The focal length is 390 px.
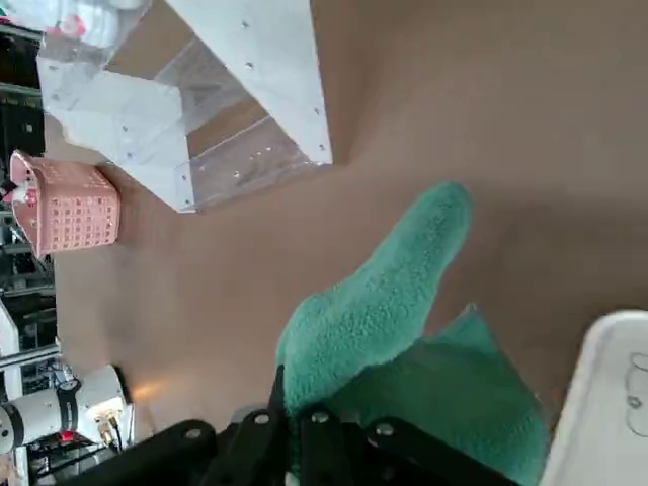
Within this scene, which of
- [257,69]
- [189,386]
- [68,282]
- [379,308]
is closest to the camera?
[379,308]

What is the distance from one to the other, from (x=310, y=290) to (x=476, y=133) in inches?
11.31

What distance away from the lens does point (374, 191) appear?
45.0cm

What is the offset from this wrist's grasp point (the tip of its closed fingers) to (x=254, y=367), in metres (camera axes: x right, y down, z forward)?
(-0.107, 0.146, 0.487)

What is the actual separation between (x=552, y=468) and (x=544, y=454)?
0.845ft

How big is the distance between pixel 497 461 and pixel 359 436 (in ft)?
0.185

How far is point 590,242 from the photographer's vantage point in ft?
1.018

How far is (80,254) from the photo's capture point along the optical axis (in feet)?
4.038

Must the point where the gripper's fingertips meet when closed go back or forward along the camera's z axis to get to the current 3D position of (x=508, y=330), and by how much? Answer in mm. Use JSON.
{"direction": "forward", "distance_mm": 204}

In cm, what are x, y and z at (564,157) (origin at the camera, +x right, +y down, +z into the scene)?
(19.6, -7.2, 31.8)

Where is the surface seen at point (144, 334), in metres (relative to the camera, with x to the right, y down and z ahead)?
(-0.436, 0.216, 0.939)

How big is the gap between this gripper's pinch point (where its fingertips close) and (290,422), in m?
0.041

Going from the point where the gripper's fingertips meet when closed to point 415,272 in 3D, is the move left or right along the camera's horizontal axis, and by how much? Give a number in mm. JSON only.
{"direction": "right", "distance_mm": 40}

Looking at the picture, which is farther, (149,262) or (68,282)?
(68,282)

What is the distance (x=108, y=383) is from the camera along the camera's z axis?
103.8 centimetres

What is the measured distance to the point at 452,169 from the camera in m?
0.385

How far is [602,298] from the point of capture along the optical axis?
30.8 centimetres

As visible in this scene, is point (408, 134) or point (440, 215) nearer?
point (440, 215)

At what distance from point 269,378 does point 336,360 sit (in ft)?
1.733

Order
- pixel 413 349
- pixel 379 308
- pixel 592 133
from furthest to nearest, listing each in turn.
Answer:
pixel 592 133 > pixel 413 349 > pixel 379 308

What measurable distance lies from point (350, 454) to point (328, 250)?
419 mm

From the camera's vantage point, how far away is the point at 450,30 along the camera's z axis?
1.224 feet

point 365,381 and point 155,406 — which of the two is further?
point 155,406

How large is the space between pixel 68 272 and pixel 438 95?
1404 millimetres

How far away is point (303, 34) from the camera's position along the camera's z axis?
47.5cm

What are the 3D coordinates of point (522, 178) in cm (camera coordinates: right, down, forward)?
(17.3, -5.8, 34.1)

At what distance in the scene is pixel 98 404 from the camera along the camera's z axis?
1.001 m
